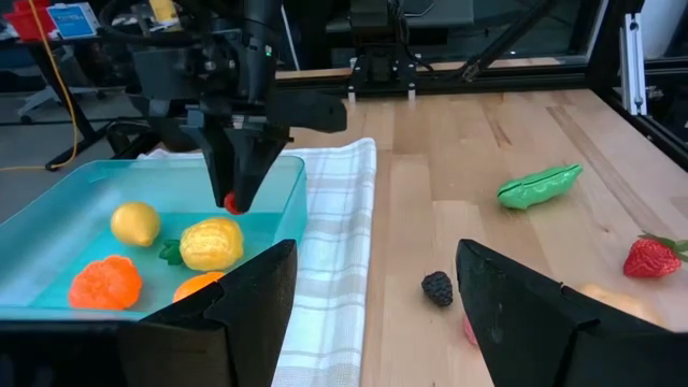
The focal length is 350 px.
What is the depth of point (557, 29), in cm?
311.0
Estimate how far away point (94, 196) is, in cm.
38.7
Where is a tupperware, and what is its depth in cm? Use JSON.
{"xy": [39, 210], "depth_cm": 32.8}
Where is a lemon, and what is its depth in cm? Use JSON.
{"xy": [135, 224], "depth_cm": 33.6}
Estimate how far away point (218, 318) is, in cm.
6.1
